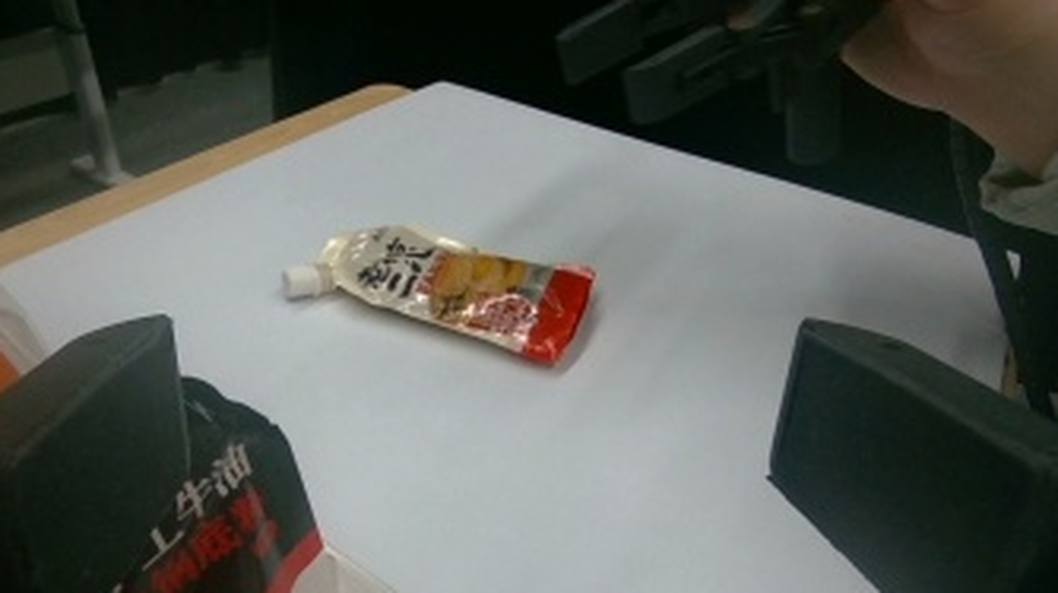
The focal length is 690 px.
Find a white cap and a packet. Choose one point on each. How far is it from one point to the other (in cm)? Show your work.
White cap: at (308, 280), depth ≈ 39.3 cm
Packet: at (508, 299), depth ≈ 38.2 cm
Difference in the image plane ≈ 11.3 cm
Depth difference = 39.3 - 38.2 = 1.1 cm
Straight-line distance = √(difference in the image plane² + depth difference²) = √(11.3² + 1.1²) = 11.4 cm
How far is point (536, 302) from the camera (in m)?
0.38
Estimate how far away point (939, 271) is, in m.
0.47
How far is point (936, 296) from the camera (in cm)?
44.1
